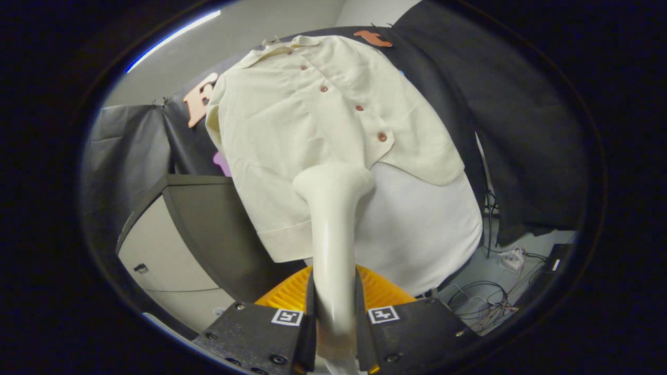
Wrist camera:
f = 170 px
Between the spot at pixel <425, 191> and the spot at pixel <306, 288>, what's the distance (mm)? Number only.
246

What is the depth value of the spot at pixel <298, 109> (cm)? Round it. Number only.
27

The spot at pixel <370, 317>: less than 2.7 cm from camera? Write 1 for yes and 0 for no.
0

